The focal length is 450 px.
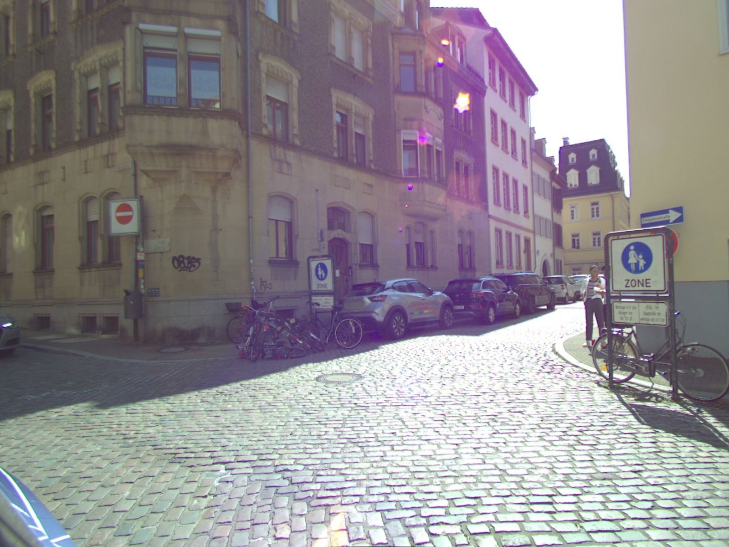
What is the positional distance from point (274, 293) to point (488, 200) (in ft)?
53.1

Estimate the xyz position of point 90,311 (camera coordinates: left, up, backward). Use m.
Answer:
(7.42, -0.99, -12.71)

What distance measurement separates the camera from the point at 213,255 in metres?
11.6

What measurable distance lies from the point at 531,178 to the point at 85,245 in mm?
28945

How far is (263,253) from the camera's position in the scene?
1275 cm

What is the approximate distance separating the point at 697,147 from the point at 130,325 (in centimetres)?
1297

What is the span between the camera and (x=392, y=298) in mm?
11499

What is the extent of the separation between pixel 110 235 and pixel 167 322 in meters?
2.68

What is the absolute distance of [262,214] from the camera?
1279 centimetres

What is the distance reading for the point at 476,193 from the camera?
24.0 meters

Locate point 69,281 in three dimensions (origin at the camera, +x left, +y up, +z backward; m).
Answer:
(8.43, -0.22, -13.39)

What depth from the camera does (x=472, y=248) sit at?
2352 cm

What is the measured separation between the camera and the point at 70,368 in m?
8.79

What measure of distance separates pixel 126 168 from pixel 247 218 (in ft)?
10.6

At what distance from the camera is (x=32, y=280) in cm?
1435

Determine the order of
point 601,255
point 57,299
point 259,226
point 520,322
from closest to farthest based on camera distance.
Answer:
point 259,226 → point 57,299 → point 520,322 → point 601,255

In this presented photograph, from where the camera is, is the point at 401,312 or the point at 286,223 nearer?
the point at 401,312

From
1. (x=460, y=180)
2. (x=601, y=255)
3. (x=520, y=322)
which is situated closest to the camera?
(x=520, y=322)

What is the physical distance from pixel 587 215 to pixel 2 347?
45375 millimetres

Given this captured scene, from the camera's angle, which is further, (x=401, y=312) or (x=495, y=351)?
(x=401, y=312)

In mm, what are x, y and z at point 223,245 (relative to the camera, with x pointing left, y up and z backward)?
(3587, 696, -11781)

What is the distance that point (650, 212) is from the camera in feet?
26.5
